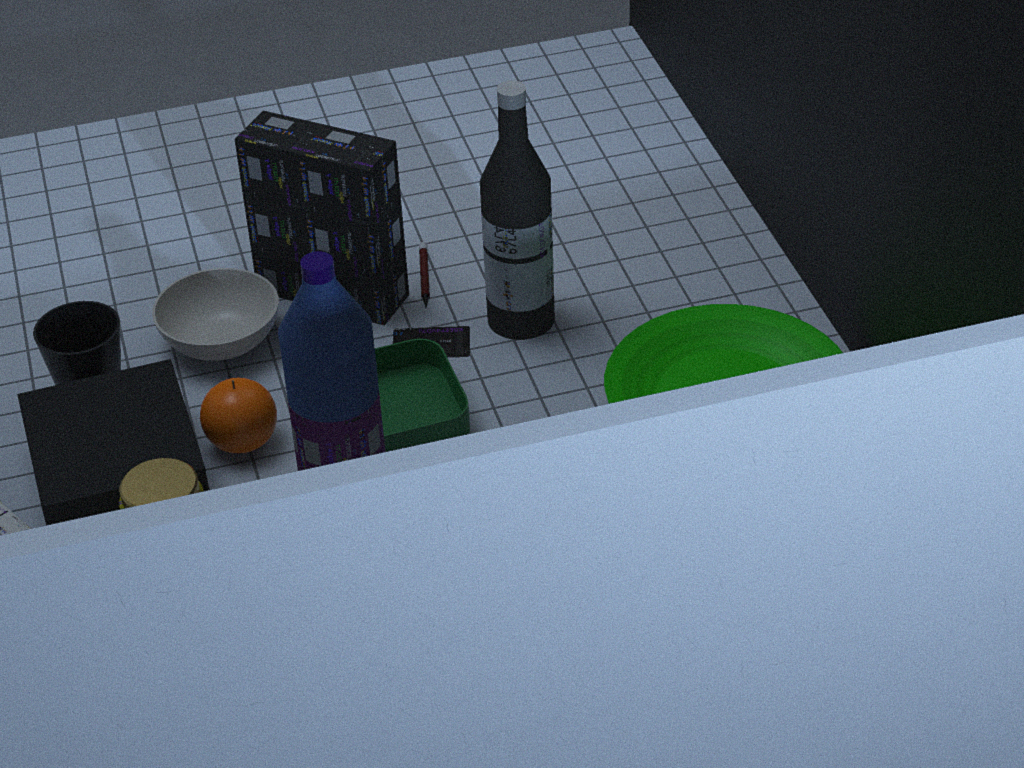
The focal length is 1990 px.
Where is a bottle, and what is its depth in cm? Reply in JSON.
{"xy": [517, 226], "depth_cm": 211.2}
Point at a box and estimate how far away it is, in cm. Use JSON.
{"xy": [324, 208], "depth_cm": 216.6}
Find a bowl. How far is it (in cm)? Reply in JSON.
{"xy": [216, 313], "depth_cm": 225.5}
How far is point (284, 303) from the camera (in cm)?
227.7
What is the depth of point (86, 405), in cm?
204.3
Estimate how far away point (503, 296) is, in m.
2.177
